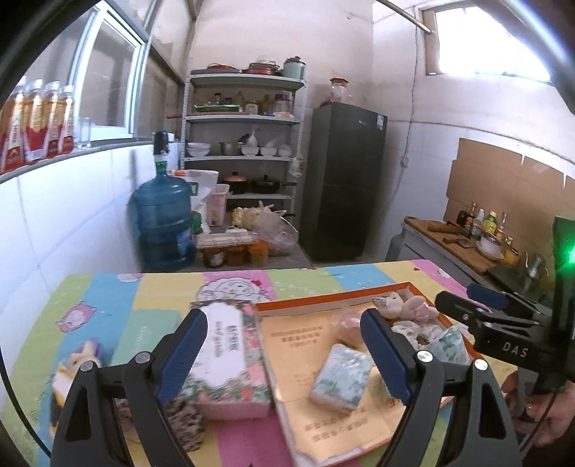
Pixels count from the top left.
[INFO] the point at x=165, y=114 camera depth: 1449 mm.
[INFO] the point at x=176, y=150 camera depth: 1480 mm.
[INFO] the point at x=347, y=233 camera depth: 2047 mm.
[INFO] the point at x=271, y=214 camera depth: 1101 mm.
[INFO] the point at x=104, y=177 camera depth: 502 mm.
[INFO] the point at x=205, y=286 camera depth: 373 mm.
